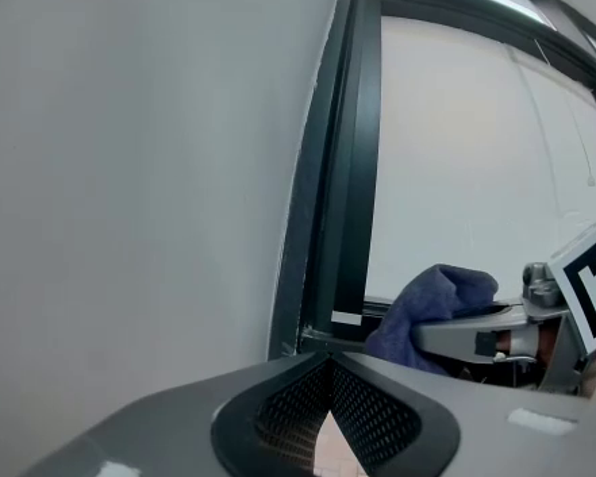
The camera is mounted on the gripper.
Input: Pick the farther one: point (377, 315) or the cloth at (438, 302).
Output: It's point (377, 315).
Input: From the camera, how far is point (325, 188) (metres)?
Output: Looks like 0.24 metres.
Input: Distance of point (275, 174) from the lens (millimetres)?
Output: Depth: 212 millimetres.
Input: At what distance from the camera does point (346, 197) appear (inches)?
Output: Roughly 9 inches.
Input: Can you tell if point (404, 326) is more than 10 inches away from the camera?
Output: Nope.
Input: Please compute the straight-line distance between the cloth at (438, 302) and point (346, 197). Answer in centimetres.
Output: About 15 centimetres, straight-line.
